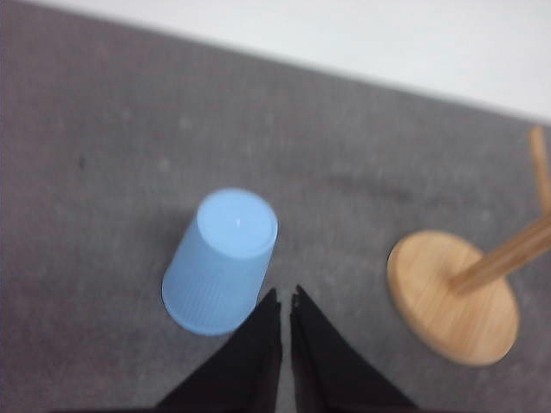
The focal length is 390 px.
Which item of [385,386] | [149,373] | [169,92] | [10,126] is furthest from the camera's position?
[169,92]

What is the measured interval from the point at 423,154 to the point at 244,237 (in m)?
0.412

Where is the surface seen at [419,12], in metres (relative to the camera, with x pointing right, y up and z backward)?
(0.215, 0.290, -0.586)

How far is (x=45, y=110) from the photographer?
424mm

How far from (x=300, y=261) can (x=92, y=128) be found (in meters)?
0.263

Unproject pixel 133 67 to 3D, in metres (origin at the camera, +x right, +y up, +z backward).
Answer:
(-0.180, 0.178, -0.510)

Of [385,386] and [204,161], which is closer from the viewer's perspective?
[385,386]

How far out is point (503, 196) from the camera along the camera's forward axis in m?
0.580

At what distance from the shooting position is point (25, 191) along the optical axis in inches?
14.27

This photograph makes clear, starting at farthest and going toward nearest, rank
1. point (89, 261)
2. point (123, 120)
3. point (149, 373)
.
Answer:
1. point (123, 120)
2. point (89, 261)
3. point (149, 373)

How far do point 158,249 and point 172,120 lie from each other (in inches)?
7.01

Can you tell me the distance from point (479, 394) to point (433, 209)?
9.00 inches

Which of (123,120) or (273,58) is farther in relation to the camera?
(273,58)

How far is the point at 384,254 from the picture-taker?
443 millimetres

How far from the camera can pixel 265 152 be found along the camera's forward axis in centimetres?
48.7

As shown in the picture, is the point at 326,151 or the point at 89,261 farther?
the point at 326,151

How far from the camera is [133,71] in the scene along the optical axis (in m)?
0.505

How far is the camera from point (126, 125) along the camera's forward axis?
44.5cm

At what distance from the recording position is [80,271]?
1.094 feet

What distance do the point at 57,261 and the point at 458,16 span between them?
0.628 m

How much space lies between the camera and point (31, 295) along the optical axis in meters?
0.312

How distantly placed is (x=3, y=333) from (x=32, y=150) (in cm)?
18.2

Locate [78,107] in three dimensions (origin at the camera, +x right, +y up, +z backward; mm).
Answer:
(-216, 108, -439)
